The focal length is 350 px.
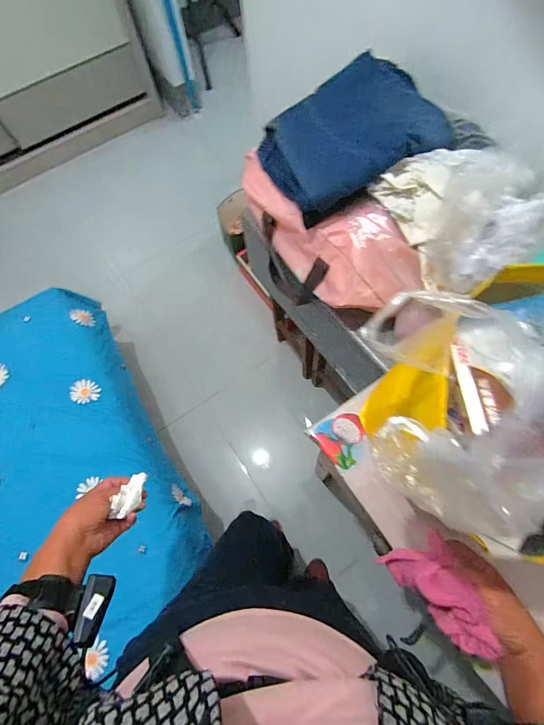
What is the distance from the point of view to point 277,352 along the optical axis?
5.805ft

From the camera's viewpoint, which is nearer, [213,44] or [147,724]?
[147,724]

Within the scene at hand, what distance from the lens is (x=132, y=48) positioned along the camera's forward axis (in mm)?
1897

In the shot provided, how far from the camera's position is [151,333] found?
7.287ft

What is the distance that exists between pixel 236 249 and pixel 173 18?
4.347 ft

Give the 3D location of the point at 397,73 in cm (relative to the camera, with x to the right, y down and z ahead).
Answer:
(24.5, -56.3, 69.0)

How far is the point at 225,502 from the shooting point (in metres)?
1.624

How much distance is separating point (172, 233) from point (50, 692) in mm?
2195

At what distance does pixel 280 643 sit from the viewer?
0.335m

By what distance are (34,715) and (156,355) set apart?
6.561 feet

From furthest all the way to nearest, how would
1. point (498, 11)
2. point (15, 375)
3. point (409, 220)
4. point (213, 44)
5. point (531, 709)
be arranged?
point (213, 44) → point (15, 375) → point (498, 11) → point (409, 220) → point (531, 709)

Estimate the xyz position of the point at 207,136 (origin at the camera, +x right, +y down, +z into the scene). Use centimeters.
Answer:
(-38.2, -133.2, 208.1)

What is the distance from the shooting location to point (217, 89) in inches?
88.13

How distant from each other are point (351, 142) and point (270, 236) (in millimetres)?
249

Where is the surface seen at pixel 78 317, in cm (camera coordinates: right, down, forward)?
(-63.1, -14.6, 115.6)

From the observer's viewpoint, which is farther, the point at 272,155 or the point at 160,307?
the point at 160,307

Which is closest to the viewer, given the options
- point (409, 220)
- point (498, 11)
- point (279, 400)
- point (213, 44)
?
point (409, 220)

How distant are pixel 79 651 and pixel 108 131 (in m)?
2.517

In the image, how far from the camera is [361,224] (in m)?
0.663

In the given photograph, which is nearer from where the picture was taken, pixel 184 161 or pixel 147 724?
pixel 147 724

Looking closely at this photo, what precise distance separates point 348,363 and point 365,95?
579 millimetres

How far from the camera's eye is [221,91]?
222.4 cm

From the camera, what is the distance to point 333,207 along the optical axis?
66.2 cm
